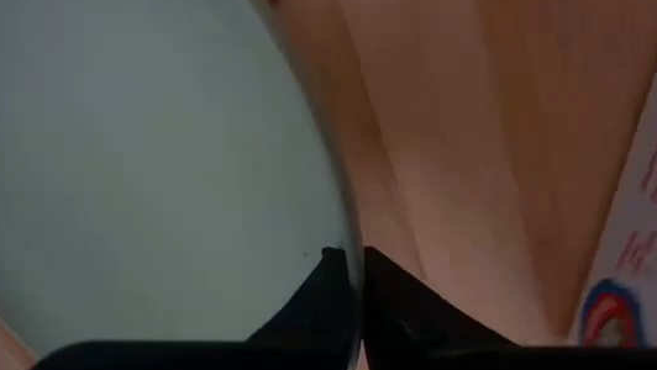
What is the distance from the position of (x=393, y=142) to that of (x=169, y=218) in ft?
0.31

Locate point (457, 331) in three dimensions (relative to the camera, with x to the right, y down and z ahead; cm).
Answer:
(2.0, 2.3, 6.2)

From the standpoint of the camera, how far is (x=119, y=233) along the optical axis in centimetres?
16.6

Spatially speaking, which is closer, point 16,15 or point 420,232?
point 16,15

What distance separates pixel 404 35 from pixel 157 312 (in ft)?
0.51

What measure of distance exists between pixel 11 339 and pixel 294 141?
0.22 meters

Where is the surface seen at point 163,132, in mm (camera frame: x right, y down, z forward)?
(-57, -18, 138)

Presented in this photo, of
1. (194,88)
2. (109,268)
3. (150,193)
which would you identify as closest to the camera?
(194,88)

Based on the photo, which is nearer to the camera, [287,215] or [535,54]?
[287,215]

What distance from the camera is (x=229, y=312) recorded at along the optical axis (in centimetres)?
15.3

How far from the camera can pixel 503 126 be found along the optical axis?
0.16m

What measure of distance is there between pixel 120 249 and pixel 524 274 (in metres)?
0.18

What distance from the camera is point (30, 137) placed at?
0.16 metres

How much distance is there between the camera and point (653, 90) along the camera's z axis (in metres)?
0.15

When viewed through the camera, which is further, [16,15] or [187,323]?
[187,323]

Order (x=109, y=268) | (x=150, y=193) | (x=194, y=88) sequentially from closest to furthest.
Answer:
(x=194, y=88), (x=150, y=193), (x=109, y=268)

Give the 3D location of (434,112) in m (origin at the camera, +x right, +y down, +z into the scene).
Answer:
(0.042, -0.029, 0.162)

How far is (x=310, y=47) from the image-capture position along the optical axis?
0.16 m

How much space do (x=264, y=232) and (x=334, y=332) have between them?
0.07 metres

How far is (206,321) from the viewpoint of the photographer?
0.525ft

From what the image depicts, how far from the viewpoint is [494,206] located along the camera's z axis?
17.3 centimetres

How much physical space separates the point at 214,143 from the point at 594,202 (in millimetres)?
157

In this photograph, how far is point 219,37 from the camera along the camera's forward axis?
0.11m
